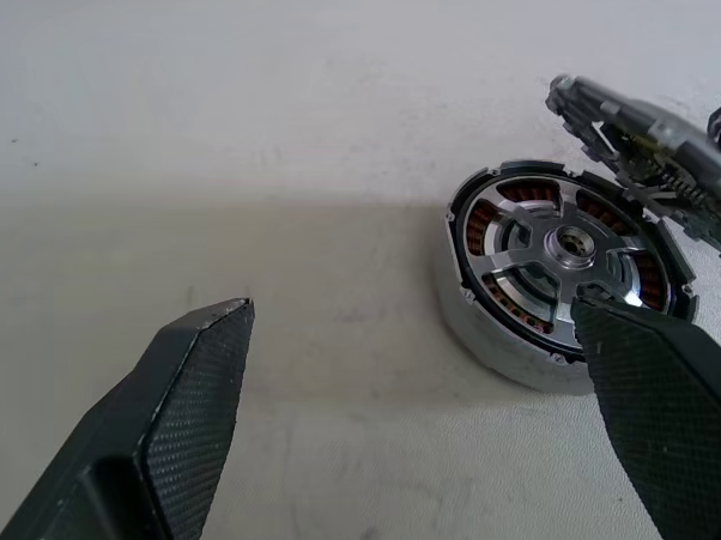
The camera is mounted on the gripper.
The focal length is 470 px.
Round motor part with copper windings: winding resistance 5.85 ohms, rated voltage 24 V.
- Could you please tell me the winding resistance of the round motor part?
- The winding resistance of the round motor part is 5.85 ohms.
- What's the distance from my viewpoint to the motor housing seen at (504, 345), in millimetres? Tell me briefly.
- Its depth is about 157 mm.
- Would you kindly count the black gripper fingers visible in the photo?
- There are two black gripper fingers visible.
- Need depth of point (375, 434) from the camera. Use millimetres. Tell me briefly.
- Somewhere near 158 mm.
- the spot seen at (648, 147) further from lens than point (149, 381)
- yes
- Depth-wise, point (683, 410) or point (446, 327): which comes first? Tell me briefly.
- Pretty sure it's point (683, 410).
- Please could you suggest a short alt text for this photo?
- Open gripper above round motor part
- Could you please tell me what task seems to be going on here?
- A gripper seems to be handling or assembling motor parts on a pale surface.
